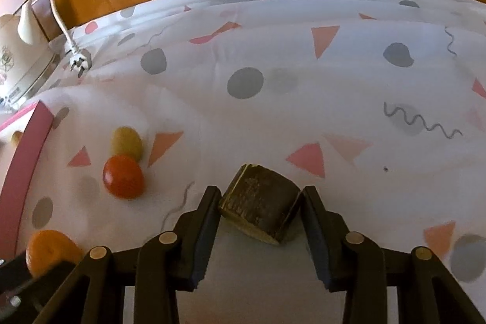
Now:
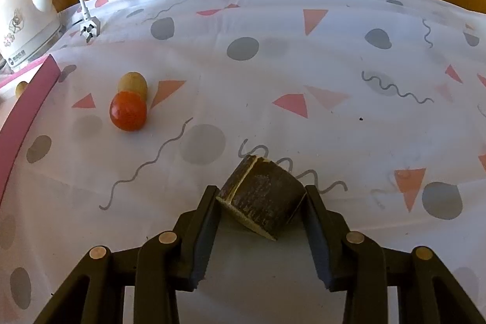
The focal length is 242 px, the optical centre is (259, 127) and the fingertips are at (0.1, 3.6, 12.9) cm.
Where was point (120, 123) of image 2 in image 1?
[116, 191]
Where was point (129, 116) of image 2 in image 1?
[124, 184]
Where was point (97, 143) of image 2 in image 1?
[96, 211]
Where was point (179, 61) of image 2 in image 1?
[174, 104]
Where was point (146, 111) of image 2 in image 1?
[143, 174]
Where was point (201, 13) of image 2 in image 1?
[194, 42]
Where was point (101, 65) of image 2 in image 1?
[93, 109]
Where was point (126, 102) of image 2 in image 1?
[118, 172]
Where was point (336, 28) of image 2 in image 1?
[350, 48]
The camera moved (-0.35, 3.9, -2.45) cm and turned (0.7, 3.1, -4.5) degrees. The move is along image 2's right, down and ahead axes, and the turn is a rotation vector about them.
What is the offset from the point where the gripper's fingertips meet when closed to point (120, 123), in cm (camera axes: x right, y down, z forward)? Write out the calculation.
Match in image 1: (116, 191)
Lens distortion: too large to triangulate
Estimated depth ≈ 14.7 cm
Right of the camera ≈ -9.6 cm
Down from the camera ≈ -0.3 cm
Offset = (right, down, depth) - fingertips = (-9.6, -0.3, 14.7) - (0.1, 3.6, 12.9) = (-9.7, -3.9, 1.8) cm
Between the fingers? no
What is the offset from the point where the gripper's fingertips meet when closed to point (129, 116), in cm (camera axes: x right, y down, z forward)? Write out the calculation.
Match in image 1: (124, 184)
Lens distortion: too large to triangulate
Estimated depth ≈ 14.6 cm
Right of the camera ≈ -8.8 cm
Down from the camera ≈ -0.7 cm
Offset = (right, down, depth) - fingertips = (-8.8, -0.7, 14.6) - (0.1, 3.6, 12.9) = (-8.9, -4.3, 1.7) cm
Between the fingers? no
